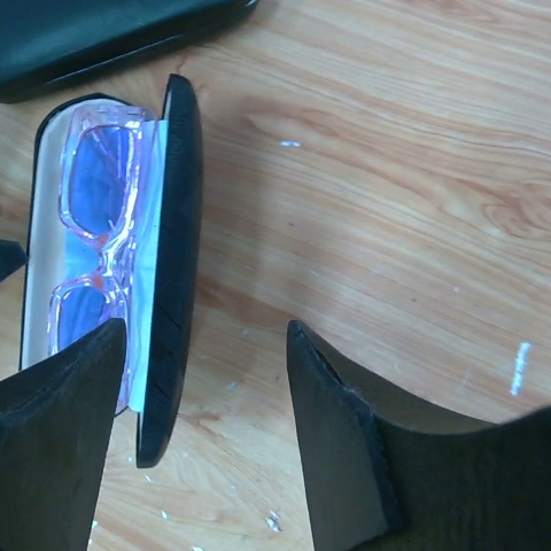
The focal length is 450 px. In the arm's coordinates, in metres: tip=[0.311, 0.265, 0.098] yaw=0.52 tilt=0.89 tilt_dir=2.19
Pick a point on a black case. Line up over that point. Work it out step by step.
Black case: pixel (14, 51)
Spot straight below the gripper: (231, 313)
Error right in the picture ≈ -0.100 m
Error up in the picture ≈ 0.125 m
Picture right, in the arm's axes = (cos(yaw), sin(yaw)) = (cos(0.52), sin(0.52)) = (0.868, 0.497)
Picture up, in the arm's axes = (-sin(yaw), cos(yaw)) = (-0.497, 0.868)
Move = error right * picture right + error up * picture up = -0.100 * (0.868, 0.497) + 0.125 * (-0.497, 0.868) = (-0.149, 0.059) m
Goal = tip + move = (0.311, 0.265) + (-0.149, 0.059) = (0.162, 0.324) m
Distance to move = sqrt((-0.149)^2 + 0.059^2) = 0.160 m
Lined up already (within 0.02 m)? 0.160 >= 0.02, so no
